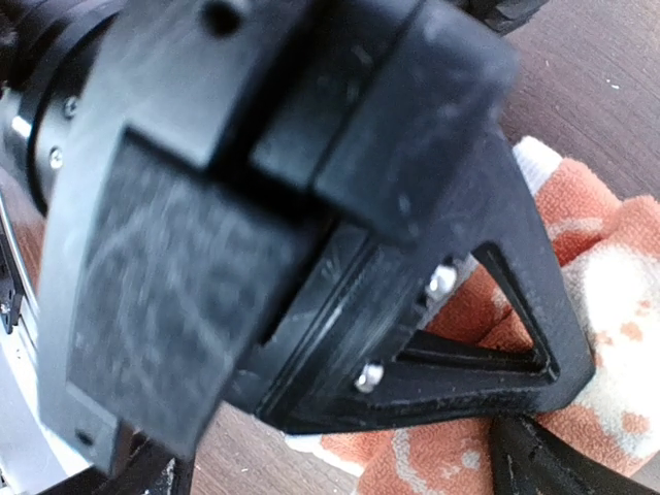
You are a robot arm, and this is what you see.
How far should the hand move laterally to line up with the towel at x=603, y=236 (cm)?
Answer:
right 7.1
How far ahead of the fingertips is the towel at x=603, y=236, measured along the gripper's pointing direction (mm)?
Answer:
8
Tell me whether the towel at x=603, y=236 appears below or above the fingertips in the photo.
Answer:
above
